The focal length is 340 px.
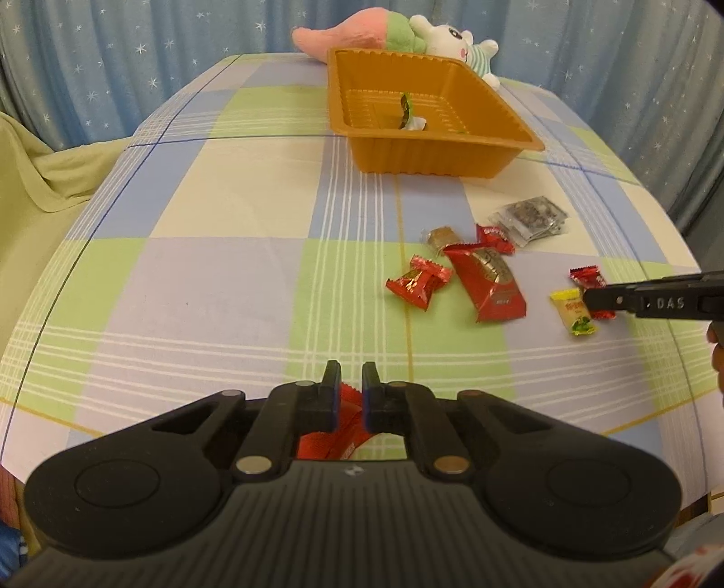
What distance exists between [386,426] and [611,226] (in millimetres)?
392

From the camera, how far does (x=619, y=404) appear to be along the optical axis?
0.19 meters

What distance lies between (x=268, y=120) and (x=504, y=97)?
1.472ft

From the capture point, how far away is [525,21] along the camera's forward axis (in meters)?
0.54

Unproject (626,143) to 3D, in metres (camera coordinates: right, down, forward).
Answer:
(0.826, -0.435, 0.703)

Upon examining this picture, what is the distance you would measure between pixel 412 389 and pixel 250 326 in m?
0.15

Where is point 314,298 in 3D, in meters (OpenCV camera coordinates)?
(-0.028, 0.008, 0.236)

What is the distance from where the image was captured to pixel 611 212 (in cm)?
33.8

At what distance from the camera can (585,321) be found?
220 millimetres

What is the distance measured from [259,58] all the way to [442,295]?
2.195 ft

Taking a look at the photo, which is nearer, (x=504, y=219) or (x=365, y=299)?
(x=365, y=299)

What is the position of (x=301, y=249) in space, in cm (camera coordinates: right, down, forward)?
(-4.1, -2.9, 26.3)

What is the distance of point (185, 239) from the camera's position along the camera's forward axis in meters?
0.26

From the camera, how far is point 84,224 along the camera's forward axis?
0.27m

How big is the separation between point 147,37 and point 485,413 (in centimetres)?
100.4

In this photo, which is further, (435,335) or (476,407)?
(435,335)

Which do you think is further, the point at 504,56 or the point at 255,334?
the point at 504,56

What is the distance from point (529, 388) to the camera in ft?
0.66

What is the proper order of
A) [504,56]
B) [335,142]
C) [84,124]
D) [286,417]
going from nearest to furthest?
[286,417], [335,142], [504,56], [84,124]

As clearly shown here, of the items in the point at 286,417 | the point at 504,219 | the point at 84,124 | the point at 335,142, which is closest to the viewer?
the point at 286,417

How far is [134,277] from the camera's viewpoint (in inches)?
9.29

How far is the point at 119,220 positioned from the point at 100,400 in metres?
0.19

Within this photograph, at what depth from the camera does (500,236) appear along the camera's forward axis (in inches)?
10.40
